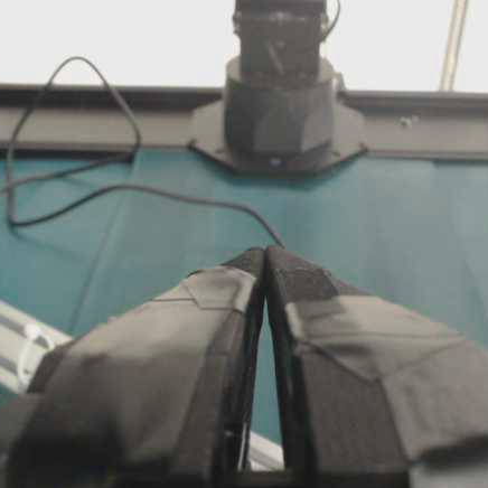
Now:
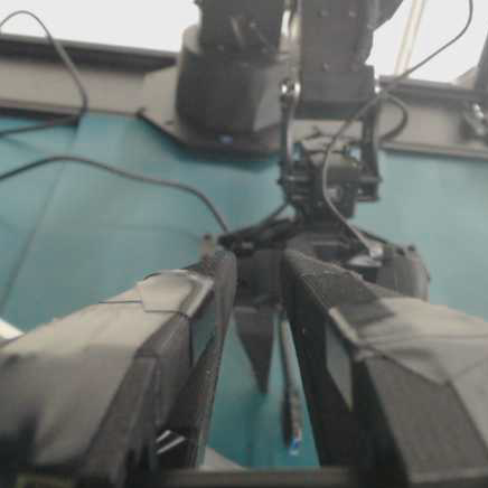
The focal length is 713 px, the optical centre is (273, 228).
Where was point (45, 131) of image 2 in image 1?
[102, 168]
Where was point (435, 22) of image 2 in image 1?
[475, 44]
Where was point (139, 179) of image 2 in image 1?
[194, 205]
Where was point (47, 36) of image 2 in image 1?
[102, 82]
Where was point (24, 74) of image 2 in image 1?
[80, 119]
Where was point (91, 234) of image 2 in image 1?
[151, 257]
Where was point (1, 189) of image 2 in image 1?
[65, 223]
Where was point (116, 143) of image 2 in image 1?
[171, 174]
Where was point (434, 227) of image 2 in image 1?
out of view
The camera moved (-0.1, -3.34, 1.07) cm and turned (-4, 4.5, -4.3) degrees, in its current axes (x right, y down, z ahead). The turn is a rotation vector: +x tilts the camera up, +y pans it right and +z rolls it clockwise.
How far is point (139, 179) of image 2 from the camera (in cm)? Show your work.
Match in image 1: (194, 205)
Lens distortion: small
With the camera's turn undone = (194, 205) rotated by (4, -4.5, 4.3) degrees = (140, 146)
Disparity in y = 146 - 179 = -33 px
Pixels from centre = 146 - 228 = -82 px
Depth = (focal length * move down - pixels from centre * move ahead) / disparity = (713 * (-3.34) - (-82) * 1.07) / (-33) = (-2381.42 - (-87.74)) / (-33) = -2293.68 / (-33) = 69.5 cm
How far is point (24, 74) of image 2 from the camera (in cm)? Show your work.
Match in image 1: (80, 119)
Lens distortion: small
With the camera's turn undone = (80, 119) rotated by (4, -4.5, 4.3) degrees = (26, 47)
Disparity in y = 47 - 74 = -27 px
Pixels from centre = 47 - 228 = -181 px
Depth = (focal length * move down - pixels from centre * move ahead) / disparity = (713 * (-3.34) - (-181) * 1.07) / (-27) = (-2381.42 - (-193.67)) / (-27) = -2187.75 / (-27) = 81.0 cm
